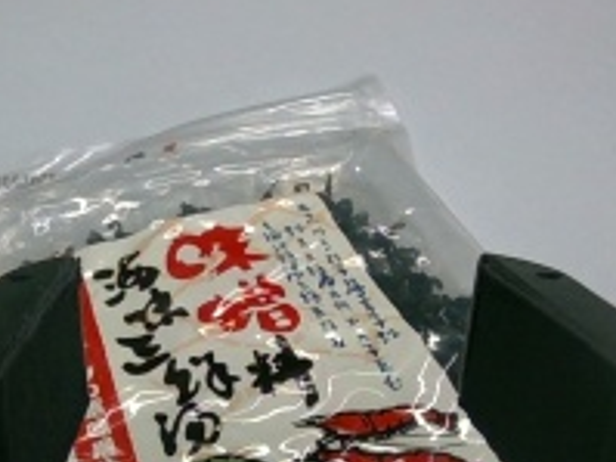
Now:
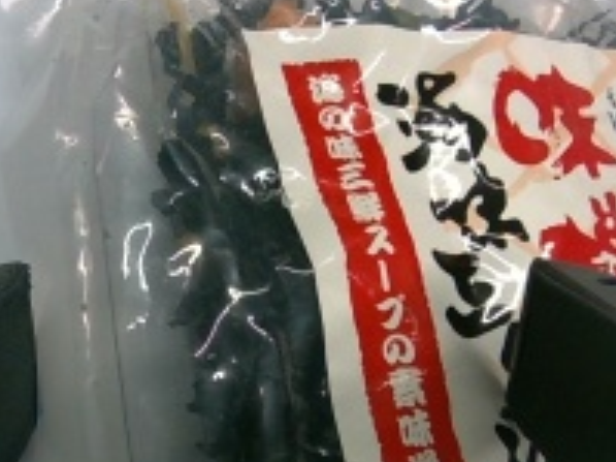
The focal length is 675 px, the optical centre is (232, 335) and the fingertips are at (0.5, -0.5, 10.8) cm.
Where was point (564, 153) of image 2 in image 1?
[219, 264]
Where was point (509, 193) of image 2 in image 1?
[173, 296]
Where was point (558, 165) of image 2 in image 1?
[214, 272]
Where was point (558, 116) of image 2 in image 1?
[217, 247]
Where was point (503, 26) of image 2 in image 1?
[178, 215]
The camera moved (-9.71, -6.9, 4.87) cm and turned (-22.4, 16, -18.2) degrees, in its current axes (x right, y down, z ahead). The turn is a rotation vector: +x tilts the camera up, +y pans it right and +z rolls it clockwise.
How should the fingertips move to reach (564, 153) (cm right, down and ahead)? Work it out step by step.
Match in image 1: (219, 264)
Lens distortion: small
Corrected for the turn = (219, 264) rotated by (22.4, -16, 18.2) degrees = (85, -71)
Shift in x = 85 - 564 = -479 px
Pixels from centre = 85 - 232 = -147 px
Depth = (focal length * move right - pixels from centre * move ahead) / shift = (675 * (-9.71) - (-147) * 4.87) / (-479) = (-6554.25 - (-715.89)) / (-479) = -5838.36 / (-479) = 12.2 cm
Right of the camera = (x - centre x) * depth / focal length = (564 - 232) * 12.2 / 675 = 6.0 cm
Down from the camera = (y - centre y) * depth / focal length = (153 - 335) * 12.2 / 675 = -3.3 cm
Offset = (right, down, depth) - fingertips = (6.0, -3.3, 12.2) - (0.5, -0.5, 10.8) = (5.5, -2.8, 1.4) cm
Would closing now pinch that exact spot? no
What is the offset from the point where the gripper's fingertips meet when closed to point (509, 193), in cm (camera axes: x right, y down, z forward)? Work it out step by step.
Match in image 1: (173, 296)
Lens distortion: small
Corrected for the turn = (173, 296) rotated by (22.4, -16, 18.2) degrees = (21, -55)
Shift in x = 21 - 509 = -488 px
Pixels from centre = 21 - 232 = -211 px
Depth = (focal length * move right - pixels from centre * move ahead) / shift = (675 * (-9.71) - (-211) * 4.87) / (-488) = (-6554.25 - (-1027.57)) / (-488) = -5526.68 / (-488) = 11.3 cm
Right of the camera = (x - centre x) * depth / focal length = (509 - 232) * 11.3 / 675 = 4.6 cm
Down from the camera = (y - centre y) * depth / focal length = (193 - 335) * 11.3 / 675 = -2.4 cm
Offset = (right, down, depth) - fingertips = (4.6, -2.4, 11.3) - (0.5, -0.5, 10.8) = (4.1, -1.9, 0.5) cm
Would closing now pinch that exact spot? maybe
